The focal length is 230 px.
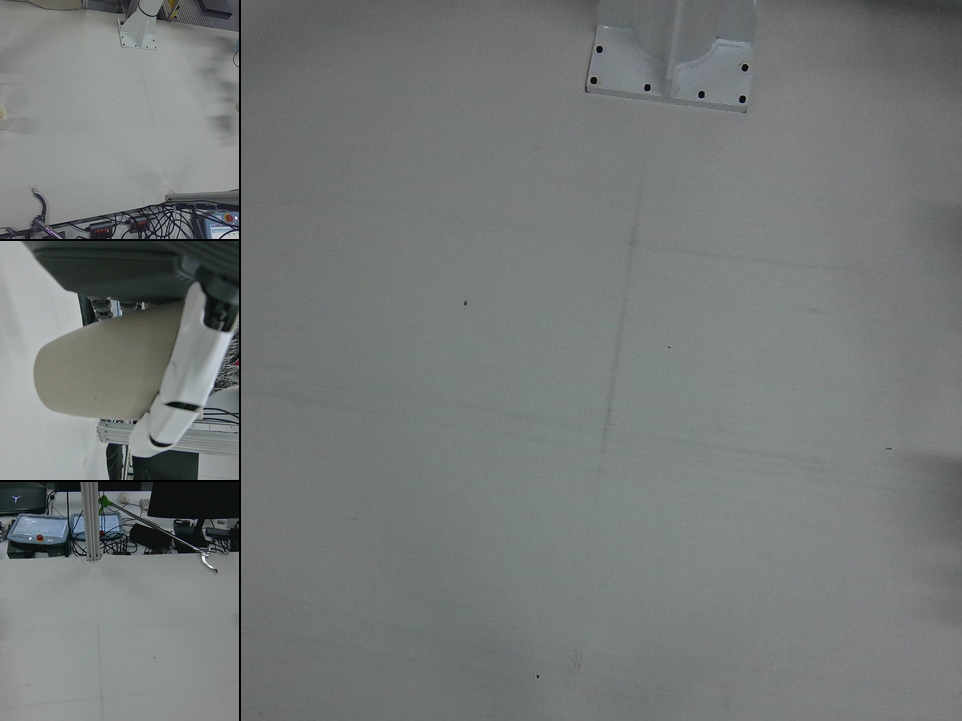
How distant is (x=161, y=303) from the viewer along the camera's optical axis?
11.7 centimetres

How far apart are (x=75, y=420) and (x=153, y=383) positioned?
1.660 feet

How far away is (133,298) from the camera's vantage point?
0.357ft

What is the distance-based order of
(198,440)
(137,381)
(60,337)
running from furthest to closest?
1. (198,440)
2. (60,337)
3. (137,381)

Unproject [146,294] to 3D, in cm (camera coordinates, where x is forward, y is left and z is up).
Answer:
(10.2, -1.2, 2.9)

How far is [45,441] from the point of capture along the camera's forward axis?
45.3cm

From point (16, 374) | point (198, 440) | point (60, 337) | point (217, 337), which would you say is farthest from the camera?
point (198, 440)

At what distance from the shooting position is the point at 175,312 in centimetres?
10.7

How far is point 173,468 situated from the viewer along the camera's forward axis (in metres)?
1.093

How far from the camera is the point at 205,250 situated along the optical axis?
0.064 metres

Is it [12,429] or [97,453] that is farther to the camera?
[97,453]

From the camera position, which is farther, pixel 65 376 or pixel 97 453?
pixel 97 453

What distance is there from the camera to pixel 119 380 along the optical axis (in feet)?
0.365

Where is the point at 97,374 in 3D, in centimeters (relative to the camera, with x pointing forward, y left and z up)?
(11.7, 1.1, -0.7)

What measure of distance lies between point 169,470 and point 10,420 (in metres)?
0.953

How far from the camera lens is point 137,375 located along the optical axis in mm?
108

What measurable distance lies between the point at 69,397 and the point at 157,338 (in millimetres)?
58

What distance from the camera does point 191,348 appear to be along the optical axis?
0.267 ft

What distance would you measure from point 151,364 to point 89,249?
0.178ft

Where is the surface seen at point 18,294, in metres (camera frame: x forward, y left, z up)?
(0.372, 0.160, 0.105)

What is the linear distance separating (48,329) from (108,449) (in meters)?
0.536

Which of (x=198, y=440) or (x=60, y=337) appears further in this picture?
(x=198, y=440)

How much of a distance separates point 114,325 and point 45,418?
0.382 m
